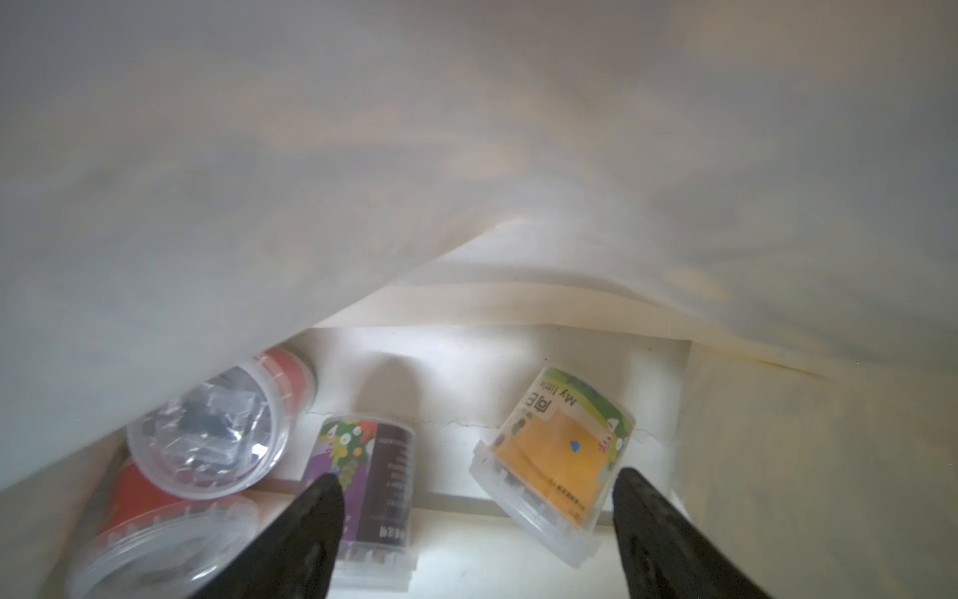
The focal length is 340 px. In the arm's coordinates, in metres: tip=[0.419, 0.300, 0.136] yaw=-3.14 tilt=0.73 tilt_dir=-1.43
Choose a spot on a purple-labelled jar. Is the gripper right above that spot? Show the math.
Purple-labelled jar: pixel (379, 467)
Where the gripper would land: (501, 438)
Error right in the image ≈ -0.055 m
Error up in the image ≈ -0.007 m
Image right, in the arm's axes = (cos(yaw), sin(yaw)) = (cos(-3.14), sin(-3.14)) = (-1.000, -0.002)
Image up, in the arm's axes = (-sin(yaw), cos(yaw)) = (0.002, -1.000)
Move = error right · image right + error up · image up = -0.055 · (-1.000, -0.002) + (-0.007) · (0.002, -1.000) = (0.055, 0.007) m
Goal = tip + move = (0.419, 0.300) + (0.055, 0.007) = (0.474, 0.307) m
Length of the move = √(0.055² + 0.007²) = 0.055 m
Lined up (within 0.02 m)? 0.055 ≥ 0.02, so no
